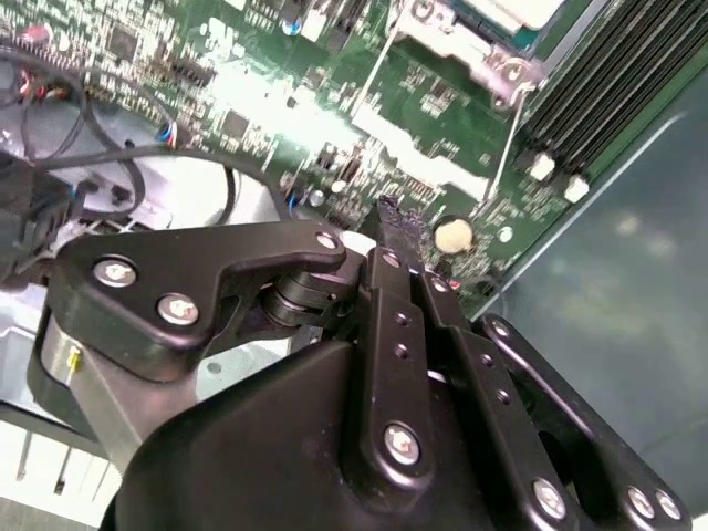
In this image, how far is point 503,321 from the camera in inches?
4.99

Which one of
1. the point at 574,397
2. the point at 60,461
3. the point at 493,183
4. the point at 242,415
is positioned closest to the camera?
the point at 242,415

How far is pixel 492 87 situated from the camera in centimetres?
19.1

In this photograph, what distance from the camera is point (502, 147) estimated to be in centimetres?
20.7

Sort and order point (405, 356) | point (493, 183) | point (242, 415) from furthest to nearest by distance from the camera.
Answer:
point (493, 183)
point (405, 356)
point (242, 415)

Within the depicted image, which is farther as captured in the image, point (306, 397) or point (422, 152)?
point (422, 152)

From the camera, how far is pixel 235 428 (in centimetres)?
6.0

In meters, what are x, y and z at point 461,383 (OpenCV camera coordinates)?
(0.022, 0.024, 0.089)

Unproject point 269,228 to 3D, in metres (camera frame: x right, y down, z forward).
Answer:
(-0.020, -0.008, 0.107)

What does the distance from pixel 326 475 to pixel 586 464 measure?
0.200 ft

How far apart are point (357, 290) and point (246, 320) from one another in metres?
0.029

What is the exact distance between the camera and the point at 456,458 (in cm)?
7.5

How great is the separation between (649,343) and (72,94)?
0.267 m

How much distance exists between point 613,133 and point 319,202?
14.2 centimetres

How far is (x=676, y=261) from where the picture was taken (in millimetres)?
154

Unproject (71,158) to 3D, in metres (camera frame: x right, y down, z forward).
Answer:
(-0.133, -0.049, 0.206)

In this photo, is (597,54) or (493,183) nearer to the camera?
(597,54)

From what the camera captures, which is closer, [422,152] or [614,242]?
[614,242]

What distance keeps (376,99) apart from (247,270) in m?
0.137

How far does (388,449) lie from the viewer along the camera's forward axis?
60 mm

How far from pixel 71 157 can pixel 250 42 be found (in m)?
0.101

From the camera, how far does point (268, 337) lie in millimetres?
107

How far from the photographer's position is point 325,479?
6.0 cm
